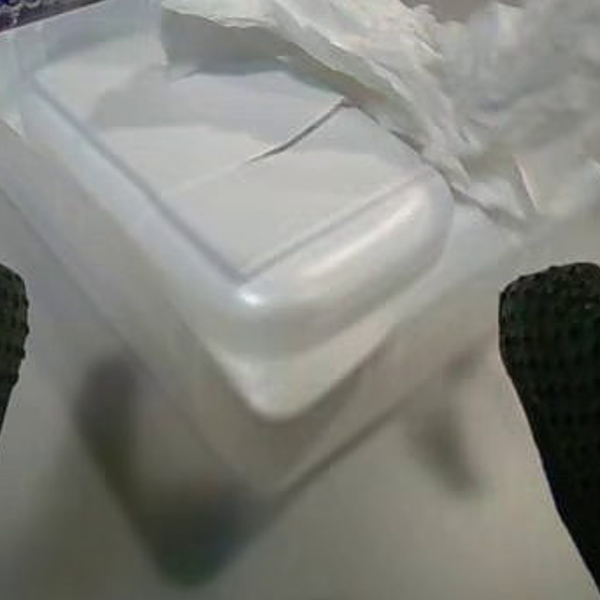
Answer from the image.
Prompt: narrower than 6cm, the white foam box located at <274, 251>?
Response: no

